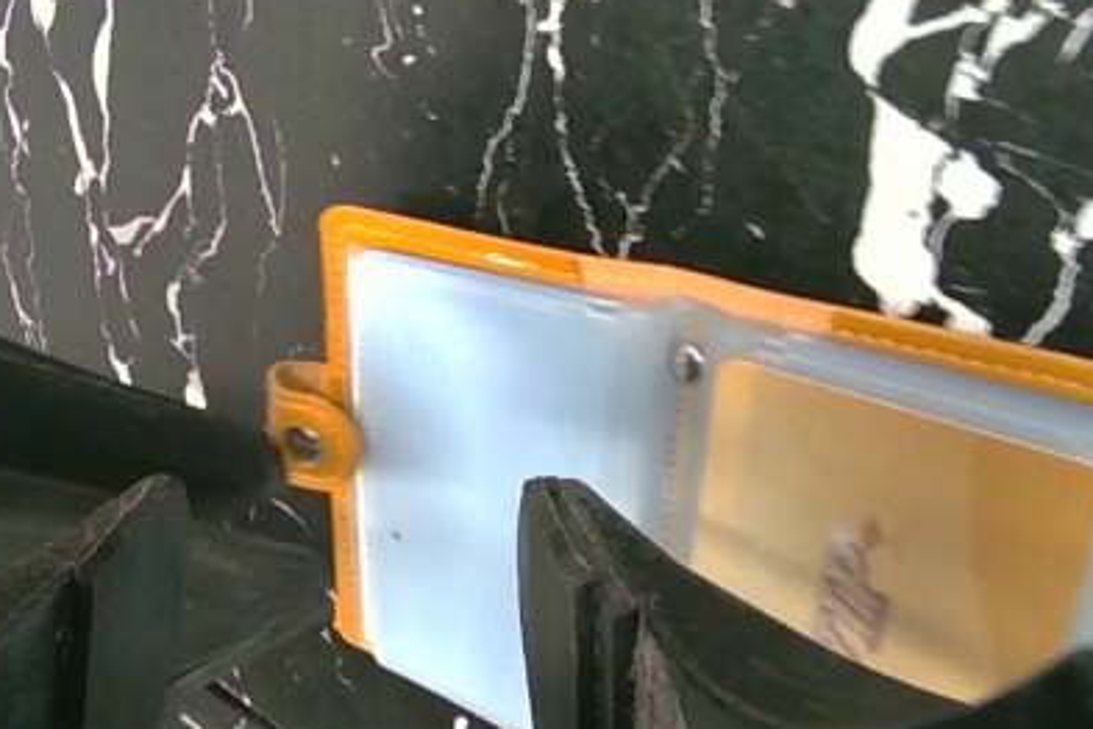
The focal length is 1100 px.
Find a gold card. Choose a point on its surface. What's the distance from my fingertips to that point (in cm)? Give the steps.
Where the fingertips would meet: pixel (351, 498), depth ≈ 14.9 cm
Gold card: pixel (924, 543), depth ≈ 15.0 cm
Ahead = object depth - fingertip depth = 15.0 - 14.9 = 0.1 cm
Right of the fingertips ≈ 7.9 cm
Down from the fingertips ≈ 0.7 cm
Total distance = √(ahead² + right² + down²) = √(0.1² + 7.9² + 0.7²) = 7.9 cm
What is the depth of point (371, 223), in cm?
20.3
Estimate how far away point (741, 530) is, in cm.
17.0
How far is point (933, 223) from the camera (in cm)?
15.0
